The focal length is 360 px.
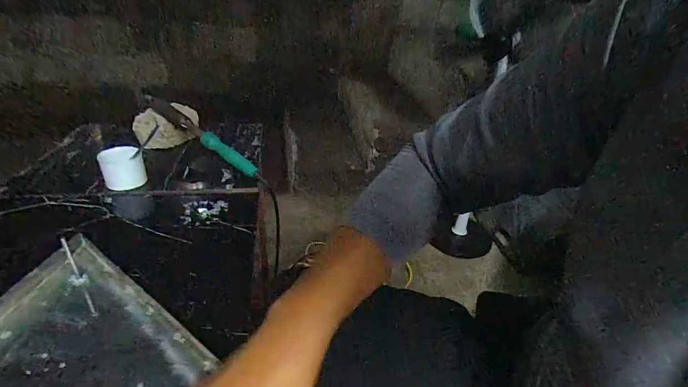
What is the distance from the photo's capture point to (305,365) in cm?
26.0

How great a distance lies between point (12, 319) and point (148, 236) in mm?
173

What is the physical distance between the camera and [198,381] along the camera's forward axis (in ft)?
1.12

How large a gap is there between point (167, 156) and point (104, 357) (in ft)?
1.57

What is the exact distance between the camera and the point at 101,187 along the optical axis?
607mm

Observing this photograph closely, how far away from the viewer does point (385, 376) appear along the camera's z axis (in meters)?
0.40

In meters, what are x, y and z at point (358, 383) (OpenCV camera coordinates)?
(0.016, 0.204, 0.390)

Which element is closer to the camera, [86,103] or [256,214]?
[256,214]

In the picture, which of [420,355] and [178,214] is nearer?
[420,355]

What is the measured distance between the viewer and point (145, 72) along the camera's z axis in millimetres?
708

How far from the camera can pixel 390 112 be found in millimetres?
475

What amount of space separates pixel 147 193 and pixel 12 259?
0.19m

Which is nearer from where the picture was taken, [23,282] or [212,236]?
[23,282]

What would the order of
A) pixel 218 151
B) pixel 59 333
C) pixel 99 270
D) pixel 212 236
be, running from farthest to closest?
1. pixel 218 151
2. pixel 212 236
3. pixel 99 270
4. pixel 59 333

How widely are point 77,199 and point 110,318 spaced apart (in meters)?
0.28

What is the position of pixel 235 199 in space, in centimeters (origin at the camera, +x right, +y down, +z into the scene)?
(-18.0, 1.1, 60.4)

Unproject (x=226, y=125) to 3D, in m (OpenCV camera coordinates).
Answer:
(-0.264, -0.153, 0.820)

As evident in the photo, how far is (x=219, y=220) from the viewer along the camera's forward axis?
0.56 meters

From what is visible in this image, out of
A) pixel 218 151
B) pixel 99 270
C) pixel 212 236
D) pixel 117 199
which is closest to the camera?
pixel 99 270

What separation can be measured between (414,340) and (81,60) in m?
0.73

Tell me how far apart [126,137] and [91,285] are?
0.41 meters

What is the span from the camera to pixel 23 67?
651 mm

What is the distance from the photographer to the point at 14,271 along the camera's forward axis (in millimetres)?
472
